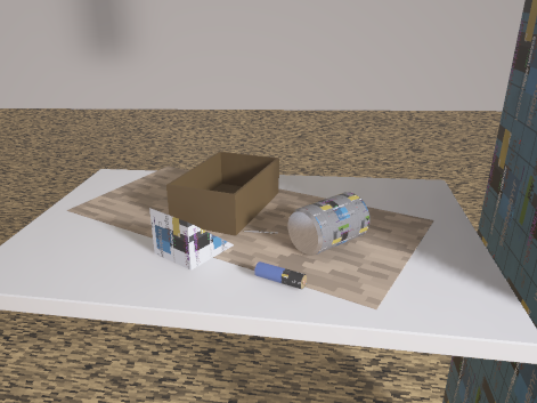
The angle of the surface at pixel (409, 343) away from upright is 0°.
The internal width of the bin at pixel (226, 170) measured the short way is 4.8 inches.
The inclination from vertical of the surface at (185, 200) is 0°.
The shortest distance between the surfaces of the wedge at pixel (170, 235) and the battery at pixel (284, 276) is 3.3 inches.
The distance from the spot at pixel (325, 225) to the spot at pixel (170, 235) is 8.9 inches.
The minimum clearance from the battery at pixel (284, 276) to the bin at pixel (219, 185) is 4.7 inches.
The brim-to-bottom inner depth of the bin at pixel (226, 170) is 2.7 inches.
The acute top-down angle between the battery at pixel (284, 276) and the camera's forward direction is 63°.
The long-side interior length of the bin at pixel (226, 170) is 7.7 inches.
